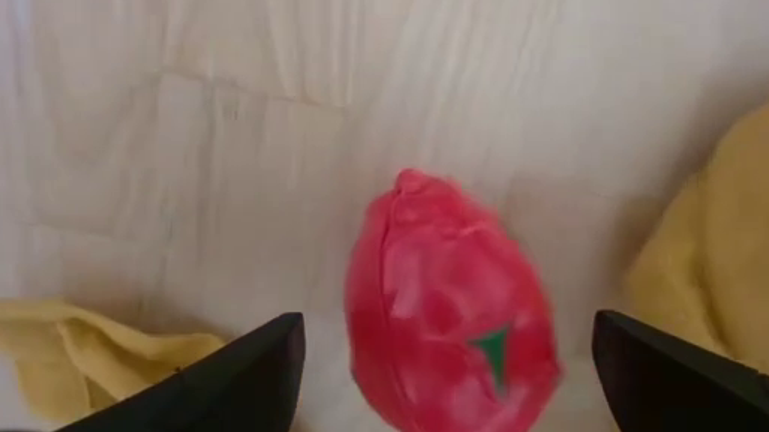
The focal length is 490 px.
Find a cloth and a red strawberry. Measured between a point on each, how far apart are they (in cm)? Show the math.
Cloth: pixel (736, 216), depth ≈ 11.5 cm
Red strawberry: pixel (447, 333), depth ≈ 9.4 cm
Gap across the image ≈ 7.5 cm
Depth gap = 11.5 − 9.4 = 2.1 cm
Total distance = √(gap across the image² + depth gap²) = √(7.5² + 2.1²) = 7.8 cm
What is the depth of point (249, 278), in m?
0.131
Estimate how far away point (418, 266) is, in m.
0.095
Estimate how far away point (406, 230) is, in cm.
9.7
